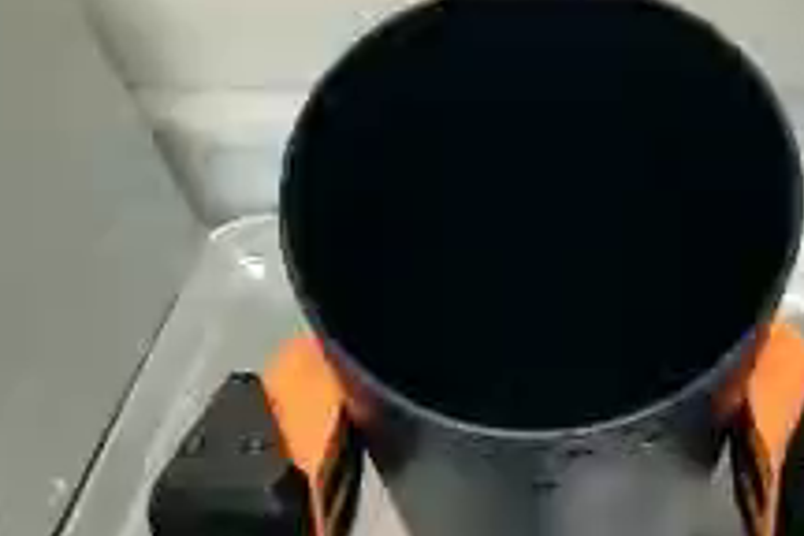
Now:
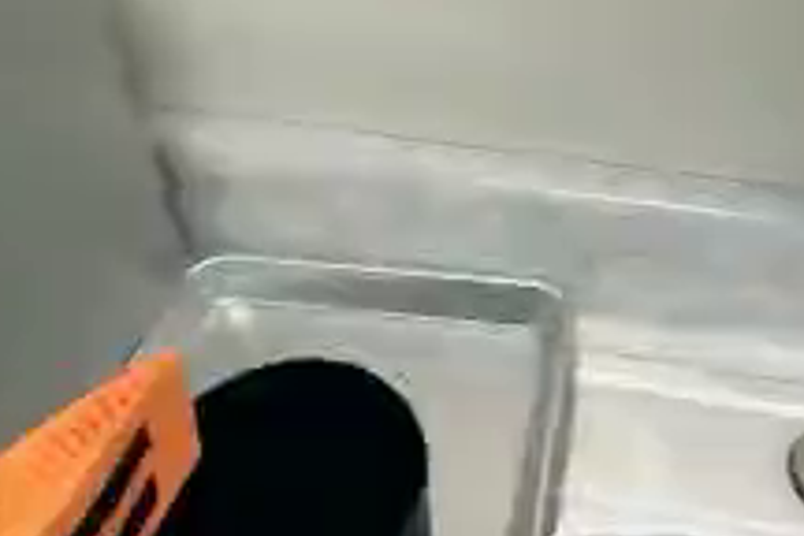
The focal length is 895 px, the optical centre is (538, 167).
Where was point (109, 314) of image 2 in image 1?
[136, 287]
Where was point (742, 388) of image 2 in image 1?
hidden
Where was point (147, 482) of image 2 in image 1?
moved
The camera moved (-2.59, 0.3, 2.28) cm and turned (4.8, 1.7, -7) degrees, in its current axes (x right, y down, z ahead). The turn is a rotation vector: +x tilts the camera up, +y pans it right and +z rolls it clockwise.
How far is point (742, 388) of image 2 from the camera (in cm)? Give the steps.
Same point in image 1: hidden, so can't triangulate
Depth by eye ≈ 50.3 cm
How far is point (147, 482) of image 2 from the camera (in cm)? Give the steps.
Same point in image 1: it moved, so can't triangulate
Depth by eye ≈ 16.6 cm
